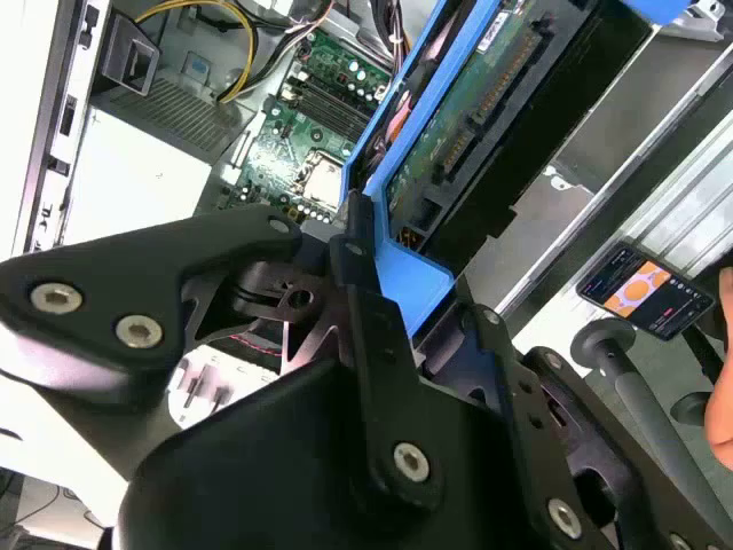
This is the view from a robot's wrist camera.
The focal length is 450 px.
What's the length of the vector from pixel <526, 385> to pixel <56, 179> (cm)?
Answer:
About 32.3 cm apart.
how about pixel <397, 374>, is it farther than 3 cm from the camera
Answer yes or no.
Answer:
Yes.
How much distance separates the camera from pixel <18, 119> (cm)?
Answer:
27.0 cm or so.
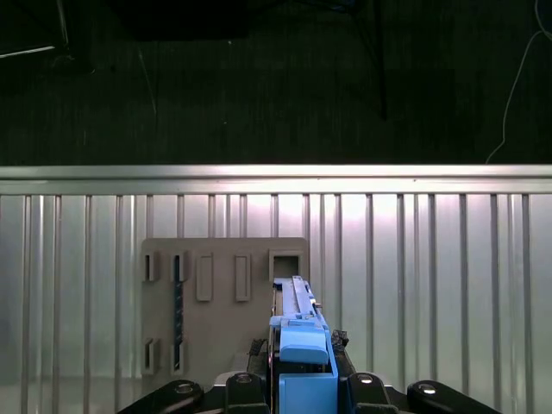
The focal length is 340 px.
What's the length of the vector from pixel <122, 151> to pixel <304, 109> (cm)?
Answer:
About 68.1 cm apart.
how about pixel <459, 114>, is it farther than 50 cm from the camera
Answer yes or no.
Answer:
Yes.
How much distance separates the camera from pixel <157, 223> (cm)?
Answer:
42.9 cm or so.
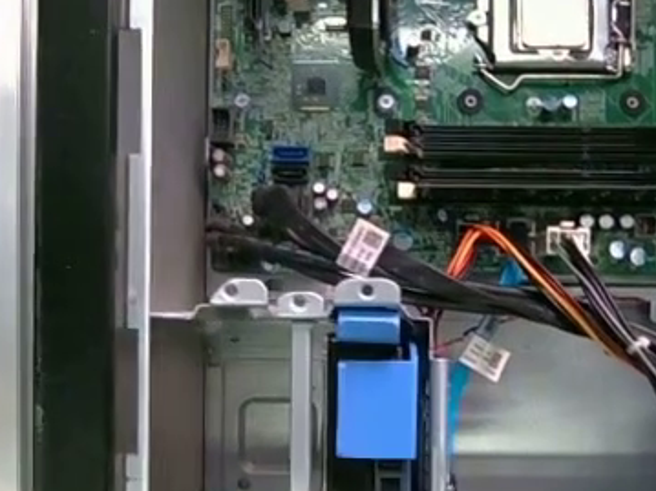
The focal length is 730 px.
What's the length of the vector from pixel <585, 15> to pixel <304, 252> (cm)?
Answer:
About 17.5 cm apart.
how about pixel <507, 106>, is it farther than 19 cm from the camera
Answer yes or no.
Answer:
Yes.
How much distance separates the camera from pixel <291, 50> (cm)?
Answer:
34.5 cm or so.
